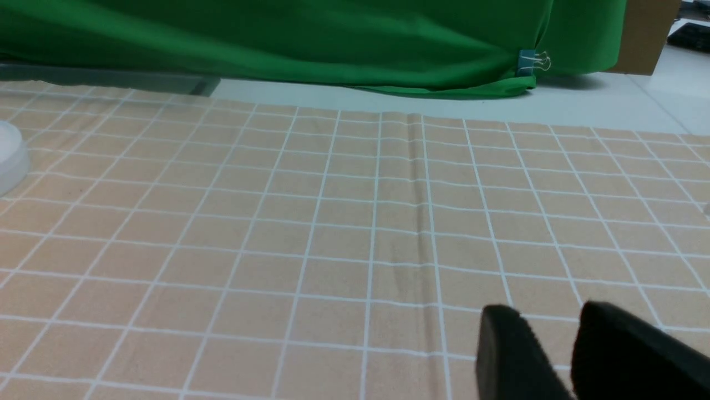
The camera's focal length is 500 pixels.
Range to the surface at (x=194, y=359)? A rough figure will do. Tell me briefly.

28 centimeters or so.

Can you estimate how far the surface at (x=292, y=36) is from the surface at (x=338, y=360)? A rough figure will do. Tell me briefly.

~44 centimeters

Please report the distance between the lens and the surface at (x=573, y=37). A rough figure will do. Tell me briefly.

60 centimeters, roughly.

dist the surface at (x=289, y=71) to the surface at (x=573, y=37)? A rough figure will do. Tell me briefly.

Estimated: 35 centimeters.

Measured from the camera, is the surface at (x=338, y=360) farther than the surface at (x=289, y=71)? Reply YES or NO.

NO

How far does the camera sit from the surface at (x=298, y=73)? A rough figure will do. Tell me briefly.

Around 64 centimeters.

